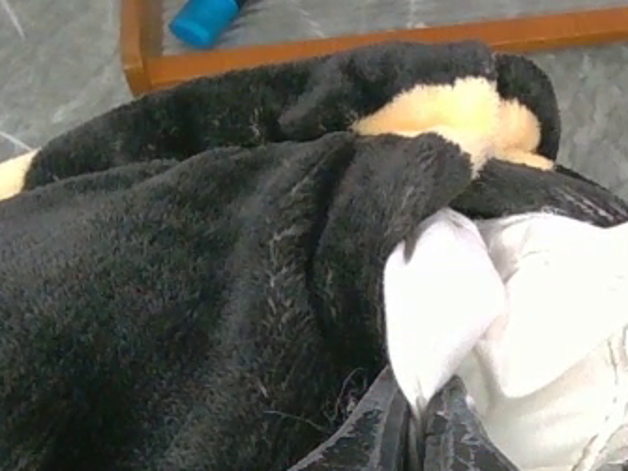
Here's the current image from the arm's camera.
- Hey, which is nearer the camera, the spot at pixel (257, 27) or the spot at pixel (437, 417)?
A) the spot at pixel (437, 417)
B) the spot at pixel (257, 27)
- A
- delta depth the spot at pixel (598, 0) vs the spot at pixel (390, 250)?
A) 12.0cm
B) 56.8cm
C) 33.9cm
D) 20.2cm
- C
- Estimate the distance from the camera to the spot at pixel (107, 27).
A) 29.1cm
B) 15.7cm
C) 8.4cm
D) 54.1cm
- D
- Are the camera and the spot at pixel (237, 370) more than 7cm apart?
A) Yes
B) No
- A
